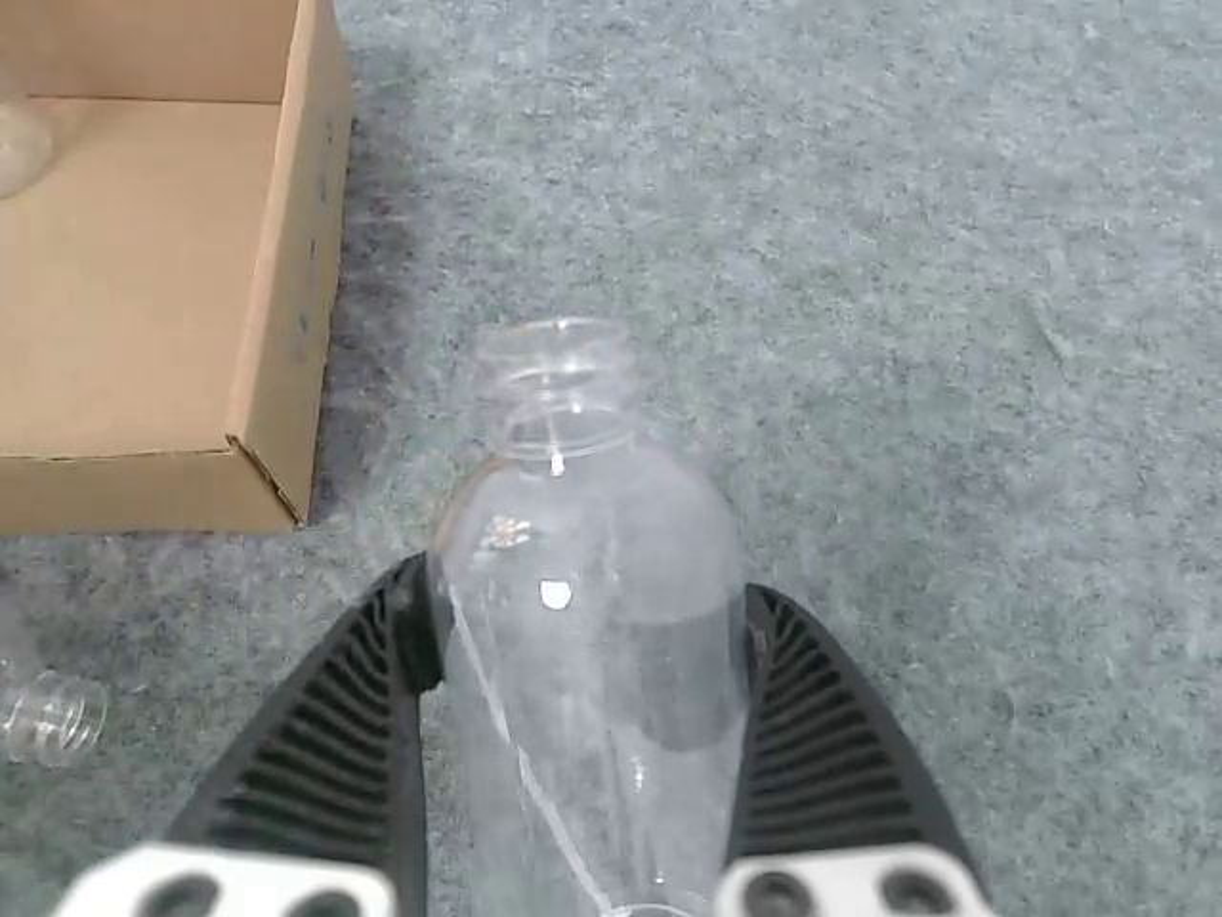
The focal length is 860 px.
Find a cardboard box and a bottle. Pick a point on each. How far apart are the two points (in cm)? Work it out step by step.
Cardboard box: at (172, 256), depth ≈ 27.1 cm
Bottle: at (587, 562), depth ≈ 12.6 cm
Gap across the image ≈ 15.8 cm
Depth gap = 27.1 − 12.6 = 14.5 cm
Distance = √(gap across the image² + depth gap²) = √(15.8² + 14.5²) = 21.4 cm
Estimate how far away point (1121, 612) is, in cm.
24.7
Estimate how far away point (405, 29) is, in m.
0.324
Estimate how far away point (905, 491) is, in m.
0.259
